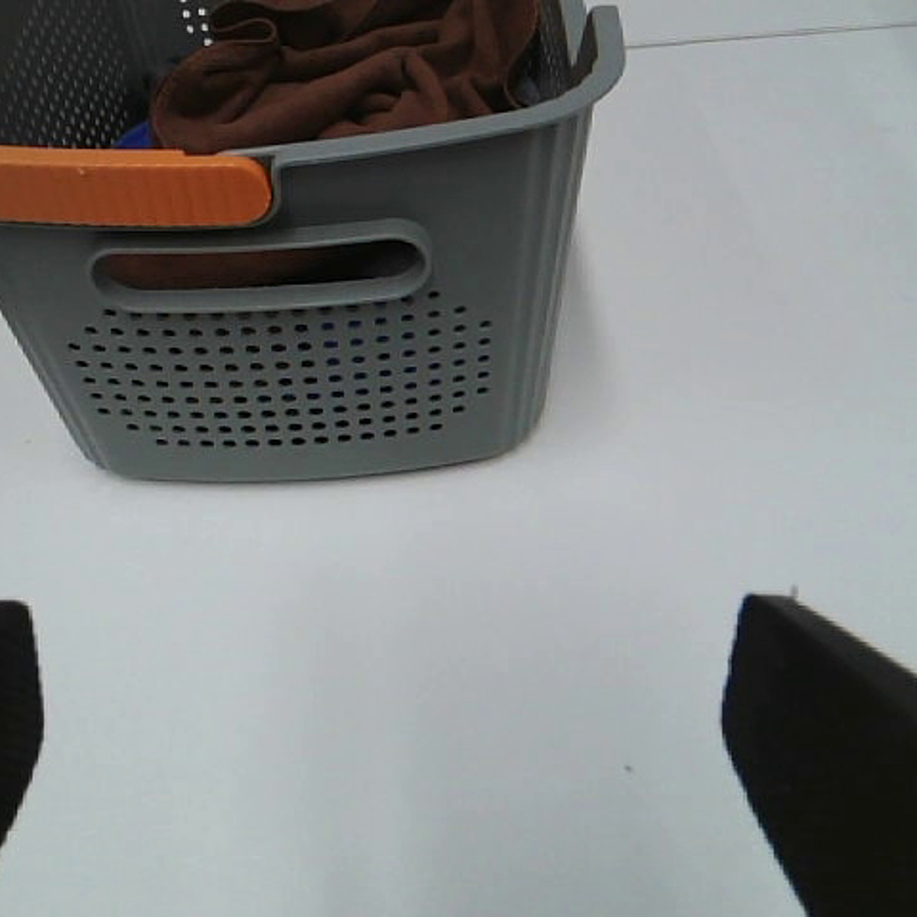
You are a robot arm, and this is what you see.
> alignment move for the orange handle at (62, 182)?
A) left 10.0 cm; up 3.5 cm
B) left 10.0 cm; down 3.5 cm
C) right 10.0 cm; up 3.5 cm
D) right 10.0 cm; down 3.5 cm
A
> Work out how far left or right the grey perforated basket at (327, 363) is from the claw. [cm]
Left 1.8 cm
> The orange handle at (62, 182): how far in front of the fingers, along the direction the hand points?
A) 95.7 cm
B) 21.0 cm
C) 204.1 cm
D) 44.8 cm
B
